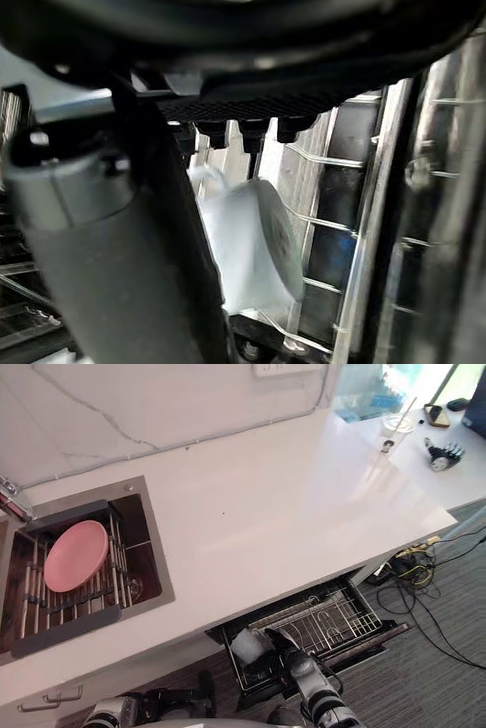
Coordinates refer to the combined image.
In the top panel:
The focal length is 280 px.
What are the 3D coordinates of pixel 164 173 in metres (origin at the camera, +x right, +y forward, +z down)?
(-0.015, 0.052, -0.001)

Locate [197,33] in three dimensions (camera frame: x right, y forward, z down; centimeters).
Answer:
(-0.8, 4.7, -2.4)

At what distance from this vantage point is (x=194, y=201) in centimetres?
6.3

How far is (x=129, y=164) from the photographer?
4.4 cm

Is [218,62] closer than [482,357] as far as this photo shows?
Yes

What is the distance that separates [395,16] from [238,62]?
0.026 meters

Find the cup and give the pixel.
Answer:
(247, 241)

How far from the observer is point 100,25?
4.5cm

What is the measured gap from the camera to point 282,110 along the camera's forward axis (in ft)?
0.266

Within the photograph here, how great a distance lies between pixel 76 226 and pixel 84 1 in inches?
1.35

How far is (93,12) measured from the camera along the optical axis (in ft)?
0.144

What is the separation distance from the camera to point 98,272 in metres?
0.046

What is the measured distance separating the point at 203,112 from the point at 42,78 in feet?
0.134

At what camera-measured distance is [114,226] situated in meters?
0.044

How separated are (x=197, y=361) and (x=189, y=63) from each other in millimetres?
62

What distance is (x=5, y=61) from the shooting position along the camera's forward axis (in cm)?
4.8

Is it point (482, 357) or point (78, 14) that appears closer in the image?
point (78, 14)
